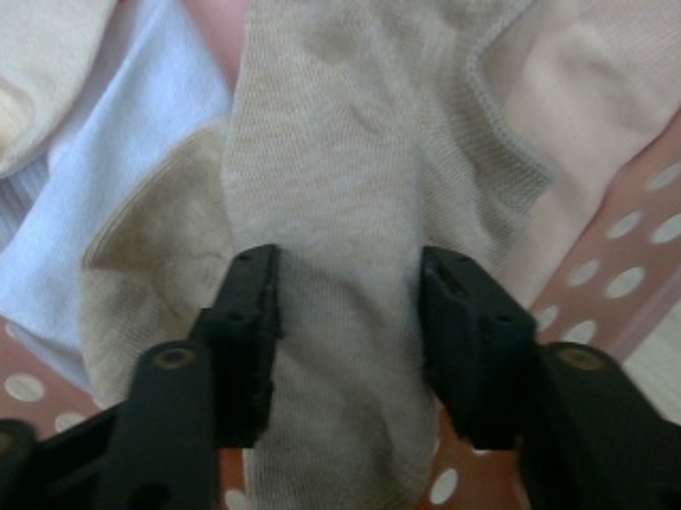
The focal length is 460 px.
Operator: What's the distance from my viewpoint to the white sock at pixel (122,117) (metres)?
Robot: Approximately 0.108 m.
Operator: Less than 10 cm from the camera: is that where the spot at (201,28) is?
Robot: No.
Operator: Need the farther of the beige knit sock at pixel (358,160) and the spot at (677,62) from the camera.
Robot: That would be the spot at (677,62).
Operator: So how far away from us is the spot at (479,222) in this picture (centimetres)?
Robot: It's 10.4 cm away.
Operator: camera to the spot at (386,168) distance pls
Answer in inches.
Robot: Its depth is about 3.6 in.
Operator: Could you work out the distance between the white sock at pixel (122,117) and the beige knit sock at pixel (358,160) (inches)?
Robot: Estimated: 2.4 in.
